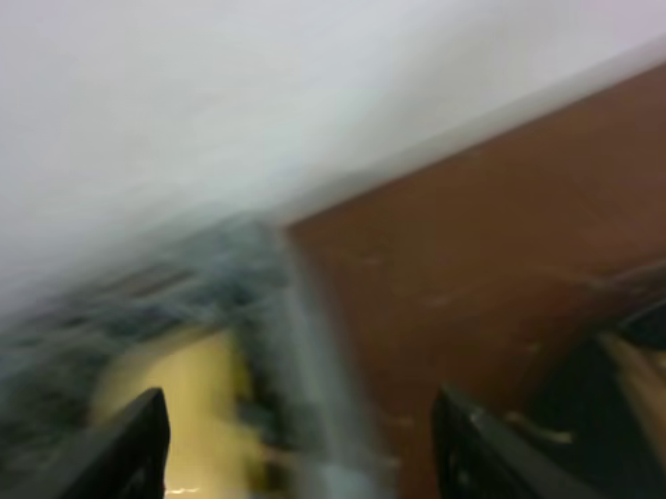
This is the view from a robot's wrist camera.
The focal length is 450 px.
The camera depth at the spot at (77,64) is 10.3 inches.
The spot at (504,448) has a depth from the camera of 2.7 inches.
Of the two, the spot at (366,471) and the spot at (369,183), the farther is the spot at (369,183).
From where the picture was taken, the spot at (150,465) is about 3.2 inches away.
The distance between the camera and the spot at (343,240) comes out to 14.7 inches.
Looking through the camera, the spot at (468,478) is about 3.1 inches away.
